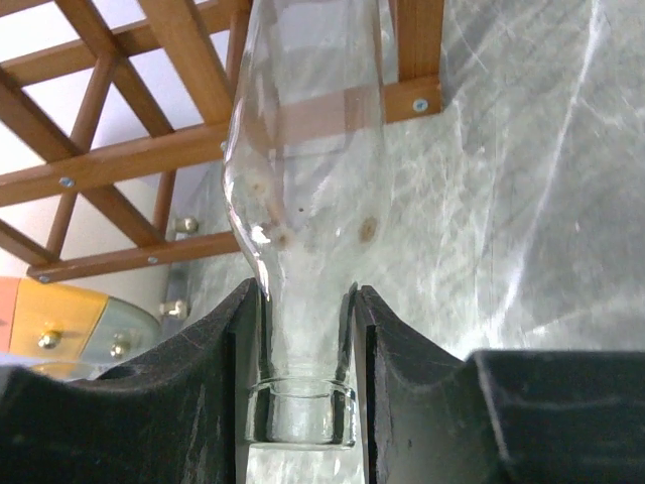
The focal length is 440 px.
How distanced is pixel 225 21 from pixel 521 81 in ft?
0.699

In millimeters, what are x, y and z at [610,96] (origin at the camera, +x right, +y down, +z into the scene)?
(99, -50, 148)

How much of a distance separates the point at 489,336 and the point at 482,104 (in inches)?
4.13

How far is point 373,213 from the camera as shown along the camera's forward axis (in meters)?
0.137

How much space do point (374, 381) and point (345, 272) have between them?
5.5cm

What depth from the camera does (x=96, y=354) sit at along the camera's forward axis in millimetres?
565

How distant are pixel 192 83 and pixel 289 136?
0.112 m

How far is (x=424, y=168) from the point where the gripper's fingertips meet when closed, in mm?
108

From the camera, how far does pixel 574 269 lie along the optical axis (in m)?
0.144

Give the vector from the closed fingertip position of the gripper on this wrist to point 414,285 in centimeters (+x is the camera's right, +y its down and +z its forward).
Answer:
(4.8, 0.3, 5.9)

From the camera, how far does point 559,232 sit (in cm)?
15.2

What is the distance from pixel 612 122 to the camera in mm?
145

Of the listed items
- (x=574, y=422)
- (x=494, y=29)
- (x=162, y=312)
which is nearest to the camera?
(x=574, y=422)

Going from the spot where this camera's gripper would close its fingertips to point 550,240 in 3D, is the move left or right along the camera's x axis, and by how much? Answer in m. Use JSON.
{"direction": "right", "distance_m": 0.085}

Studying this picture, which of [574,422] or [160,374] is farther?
[160,374]

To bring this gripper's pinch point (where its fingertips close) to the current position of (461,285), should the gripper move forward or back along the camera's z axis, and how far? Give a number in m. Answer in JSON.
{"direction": "forward", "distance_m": 0.034}

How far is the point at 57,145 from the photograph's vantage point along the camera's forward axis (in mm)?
249

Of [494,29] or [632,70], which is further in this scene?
[494,29]

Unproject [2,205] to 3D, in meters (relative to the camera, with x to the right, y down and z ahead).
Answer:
(-0.205, -0.024, 0.279)

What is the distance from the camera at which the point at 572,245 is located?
0.147m

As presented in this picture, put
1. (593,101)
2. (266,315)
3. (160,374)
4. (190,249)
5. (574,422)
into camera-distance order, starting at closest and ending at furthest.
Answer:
(574,422) < (160,374) < (266,315) < (593,101) < (190,249)

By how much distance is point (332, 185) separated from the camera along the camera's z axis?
131mm

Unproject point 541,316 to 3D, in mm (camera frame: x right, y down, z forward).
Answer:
(76, 26, 150)

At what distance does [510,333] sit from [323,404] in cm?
7.9

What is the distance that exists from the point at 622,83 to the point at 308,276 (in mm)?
125

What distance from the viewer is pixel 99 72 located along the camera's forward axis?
30.0cm

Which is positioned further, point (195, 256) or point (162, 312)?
point (162, 312)
